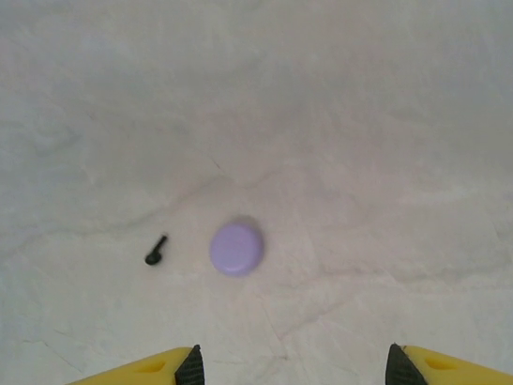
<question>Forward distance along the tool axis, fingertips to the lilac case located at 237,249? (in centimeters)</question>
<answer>22.3</answer>
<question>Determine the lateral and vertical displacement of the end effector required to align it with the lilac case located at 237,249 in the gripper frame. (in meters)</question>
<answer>0.048 left / 0.094 down</answer>
